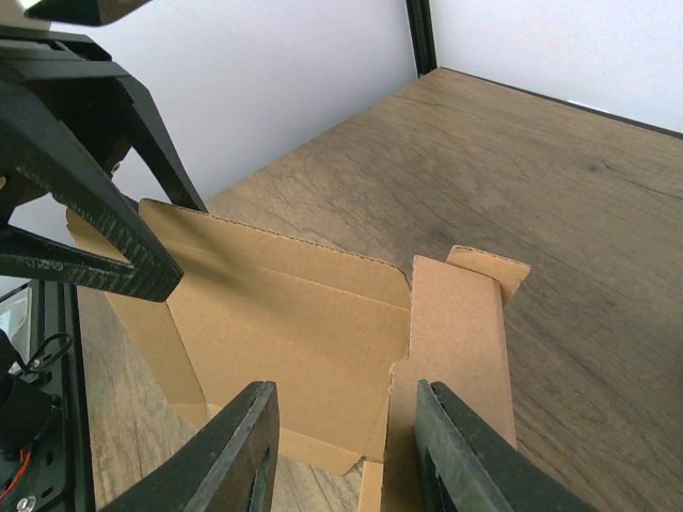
1. From this vantage point, how far off is the point at (529, 223)? No need to be exact.
roughly 44 centimetres
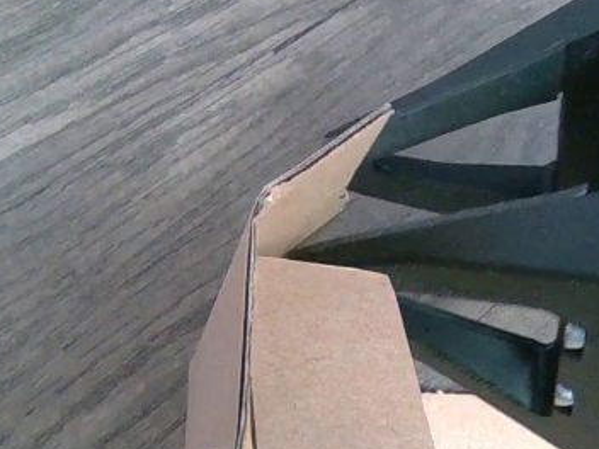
2. From this vantage point, how far off is the point at (365, 109)? No need to be exact.
roughly 25 centimetres
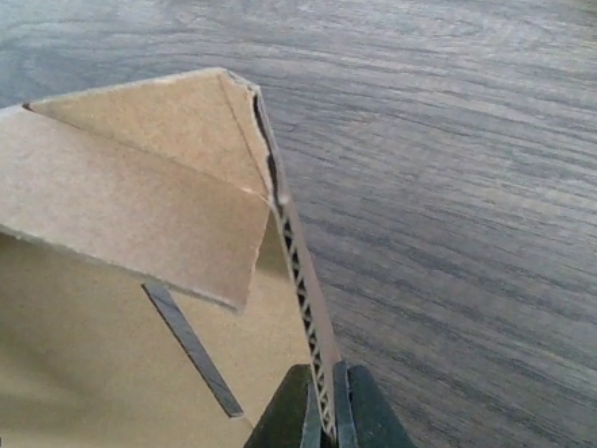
3. From this vantage point, how far off is the point at (392, 354)? No need to be exact.
roughly 17 centimetres
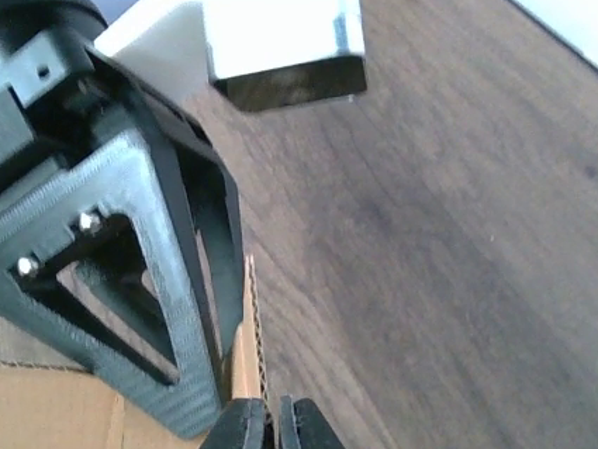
4. From this vantage point, how far off is the point at (13, 163)? No need to be exact.
roughly 13 centimetres
